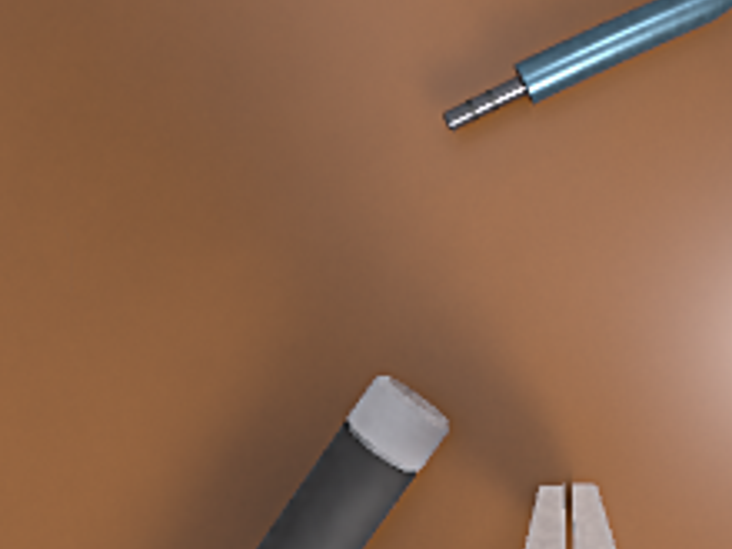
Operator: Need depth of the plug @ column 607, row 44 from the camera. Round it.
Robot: 12 centimetres
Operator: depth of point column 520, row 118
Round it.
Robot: 13 centimetres
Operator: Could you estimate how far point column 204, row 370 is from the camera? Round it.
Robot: 14 centimetres
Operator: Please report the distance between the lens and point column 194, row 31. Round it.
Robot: 15 centimetres
